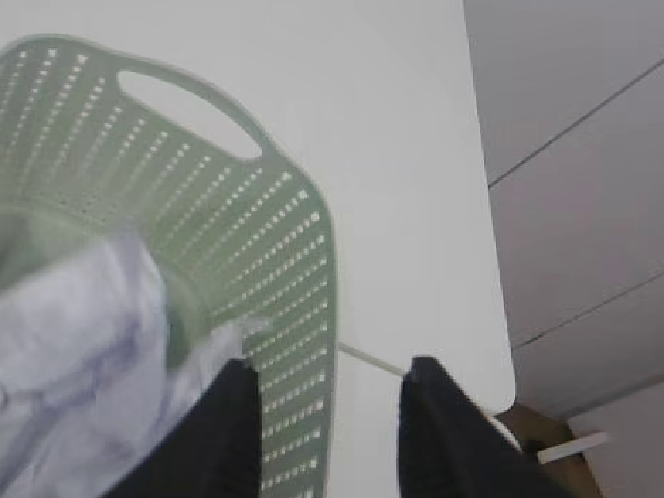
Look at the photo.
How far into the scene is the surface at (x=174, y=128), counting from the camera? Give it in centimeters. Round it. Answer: 30 centimeters
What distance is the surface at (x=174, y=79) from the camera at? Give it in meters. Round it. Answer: 0.28 meters
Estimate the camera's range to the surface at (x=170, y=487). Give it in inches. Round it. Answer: 3 inches
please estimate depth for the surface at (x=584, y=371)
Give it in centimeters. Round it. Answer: 148 centimeters
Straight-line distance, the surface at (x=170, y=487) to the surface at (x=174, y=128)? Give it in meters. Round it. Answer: 0.24 meters
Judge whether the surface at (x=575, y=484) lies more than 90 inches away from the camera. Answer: no
